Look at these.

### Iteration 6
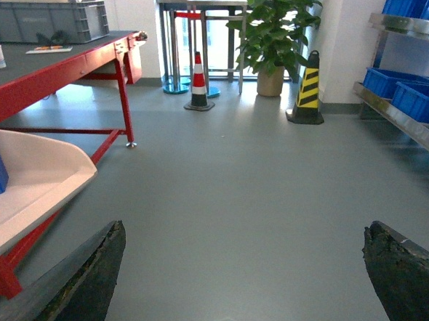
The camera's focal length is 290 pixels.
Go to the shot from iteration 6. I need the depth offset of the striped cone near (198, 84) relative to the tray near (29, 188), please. My estimate is 267.4 centimeters.

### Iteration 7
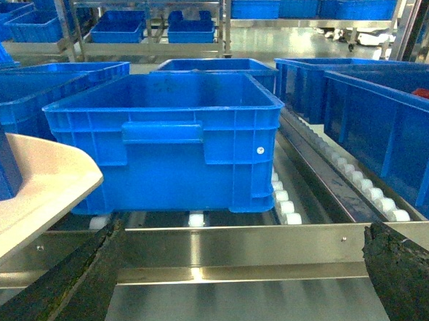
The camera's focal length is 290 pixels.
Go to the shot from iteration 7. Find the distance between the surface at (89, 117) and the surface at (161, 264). They're about 22.5 centimeters apart.
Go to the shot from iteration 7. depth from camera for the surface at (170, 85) Roughly 77.9 centimeters.

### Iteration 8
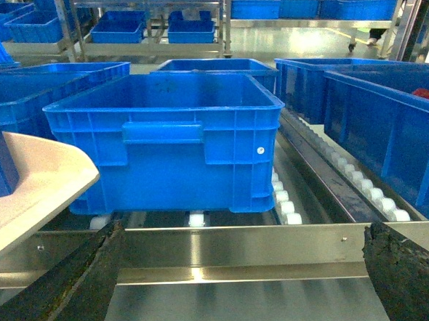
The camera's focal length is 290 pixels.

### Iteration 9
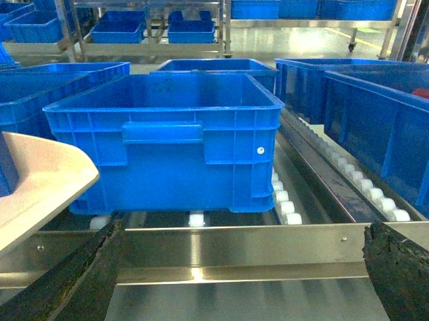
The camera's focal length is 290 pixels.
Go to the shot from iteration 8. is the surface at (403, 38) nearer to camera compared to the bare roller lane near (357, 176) no
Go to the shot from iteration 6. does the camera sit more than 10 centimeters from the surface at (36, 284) no
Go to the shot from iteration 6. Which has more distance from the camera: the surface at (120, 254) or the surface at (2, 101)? The surface at (2, 101) is the more distant one.
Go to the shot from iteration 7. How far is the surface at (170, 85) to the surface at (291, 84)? They're about 47.3 centimeters apart.
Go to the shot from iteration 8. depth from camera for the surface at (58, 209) Roughly 25.8 centimeters.
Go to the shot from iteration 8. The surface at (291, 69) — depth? I'd estimate 101.1 centimeters.
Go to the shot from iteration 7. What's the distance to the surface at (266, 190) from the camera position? Looks like 43.3 centimeters.
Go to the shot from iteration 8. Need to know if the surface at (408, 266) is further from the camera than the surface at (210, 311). no
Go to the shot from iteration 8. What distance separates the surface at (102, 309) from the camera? Approximately 8.5 centimeters.
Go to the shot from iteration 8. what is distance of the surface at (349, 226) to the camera Looks like 39.7 centimeters.
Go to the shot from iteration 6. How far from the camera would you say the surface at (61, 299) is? Roughly 6.5 centimeters.
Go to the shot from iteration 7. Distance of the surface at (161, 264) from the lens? It's roughly 41.1 centimeters from the lens.
